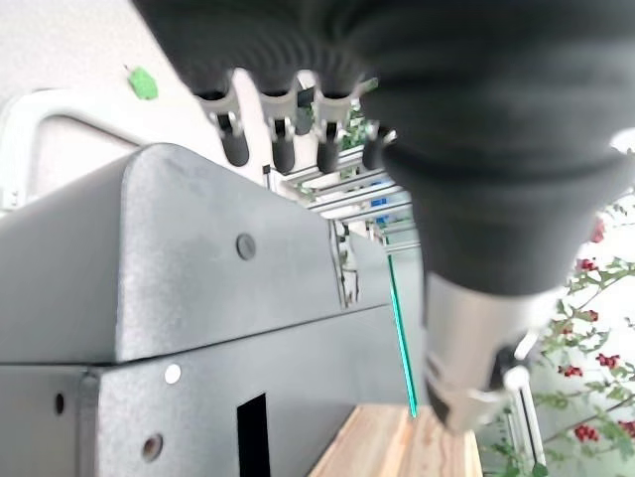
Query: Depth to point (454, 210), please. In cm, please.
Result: 6.8 cm.
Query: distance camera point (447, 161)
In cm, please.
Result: 6.5 cm.
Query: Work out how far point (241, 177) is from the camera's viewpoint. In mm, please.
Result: 278 mm.
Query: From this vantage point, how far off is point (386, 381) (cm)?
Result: 56.9 cm.
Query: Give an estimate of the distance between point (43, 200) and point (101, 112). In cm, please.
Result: 46.9 cm.
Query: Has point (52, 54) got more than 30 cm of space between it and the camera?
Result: Yes.
